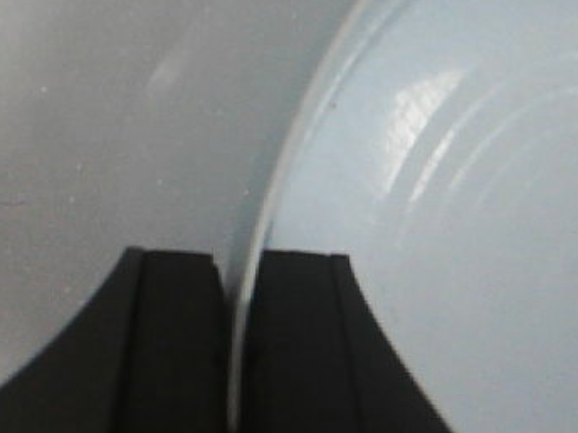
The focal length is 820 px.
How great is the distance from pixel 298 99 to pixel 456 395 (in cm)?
6.5

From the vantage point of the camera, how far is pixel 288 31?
0.164 metres

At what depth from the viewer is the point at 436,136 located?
154mm

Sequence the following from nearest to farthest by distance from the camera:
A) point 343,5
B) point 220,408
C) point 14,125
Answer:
point 220,408, point 14,125, point 343,5

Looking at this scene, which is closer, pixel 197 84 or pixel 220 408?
pixel 220 408

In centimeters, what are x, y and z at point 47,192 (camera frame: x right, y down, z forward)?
(-4.4, -0.4, 14.7)

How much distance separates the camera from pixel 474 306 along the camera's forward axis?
0.536 feet

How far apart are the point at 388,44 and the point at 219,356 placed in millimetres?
74

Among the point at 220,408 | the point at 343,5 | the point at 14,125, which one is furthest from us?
the point at 343,5

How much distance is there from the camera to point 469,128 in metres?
0.157

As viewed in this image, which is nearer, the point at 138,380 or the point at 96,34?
the point at 138,380

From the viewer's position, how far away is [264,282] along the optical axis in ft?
0.354

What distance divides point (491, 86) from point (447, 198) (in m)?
0.023

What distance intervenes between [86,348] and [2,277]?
6.7 cm

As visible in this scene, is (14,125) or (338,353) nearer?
(338,353)

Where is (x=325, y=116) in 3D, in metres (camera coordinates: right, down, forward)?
(0.006, -0.017, 0.140)

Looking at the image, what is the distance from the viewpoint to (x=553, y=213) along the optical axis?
0.169 metres

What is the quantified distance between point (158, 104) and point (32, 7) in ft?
0.095

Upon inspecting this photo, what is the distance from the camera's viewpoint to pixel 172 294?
0.103 metres

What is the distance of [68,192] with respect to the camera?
0.487ft

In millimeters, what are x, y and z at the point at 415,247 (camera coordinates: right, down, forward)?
(23, 6, 155)

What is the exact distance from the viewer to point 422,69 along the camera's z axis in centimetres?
15.0
